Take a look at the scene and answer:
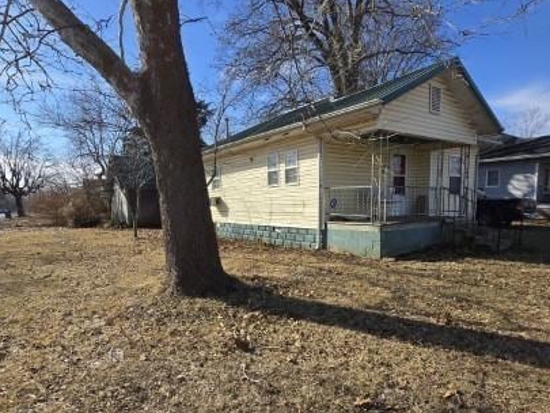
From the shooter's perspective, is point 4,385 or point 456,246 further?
point 456,246

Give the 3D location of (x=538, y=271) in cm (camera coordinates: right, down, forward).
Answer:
(557, 140, 825)

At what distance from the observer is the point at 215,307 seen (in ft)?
17.3

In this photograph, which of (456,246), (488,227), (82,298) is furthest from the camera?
(488,227)

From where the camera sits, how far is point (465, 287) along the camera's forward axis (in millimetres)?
6798

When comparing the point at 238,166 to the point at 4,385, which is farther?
the point at 238,166

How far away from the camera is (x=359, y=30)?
8360 mm

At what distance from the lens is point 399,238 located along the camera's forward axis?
33.1 feet

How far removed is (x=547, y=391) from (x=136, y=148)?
22063mm

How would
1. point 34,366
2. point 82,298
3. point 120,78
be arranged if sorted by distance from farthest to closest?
point 82,298 > point 120,78 > point 34,366

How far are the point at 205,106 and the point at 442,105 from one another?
57.3 ft

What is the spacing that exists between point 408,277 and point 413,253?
3.18m

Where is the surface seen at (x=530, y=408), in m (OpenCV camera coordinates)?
(1.98, 1.57, 2.90)

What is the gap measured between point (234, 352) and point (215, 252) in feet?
6.97

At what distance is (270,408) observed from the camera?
2.88 metres

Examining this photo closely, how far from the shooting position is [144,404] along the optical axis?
297cm

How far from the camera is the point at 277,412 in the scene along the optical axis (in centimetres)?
282

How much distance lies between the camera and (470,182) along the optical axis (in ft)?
47.1

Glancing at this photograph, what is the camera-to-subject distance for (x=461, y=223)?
484 inches

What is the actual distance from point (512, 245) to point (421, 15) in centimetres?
896

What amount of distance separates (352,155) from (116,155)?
1812 centimetres

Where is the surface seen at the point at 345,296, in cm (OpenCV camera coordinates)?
(110, 144, 602)
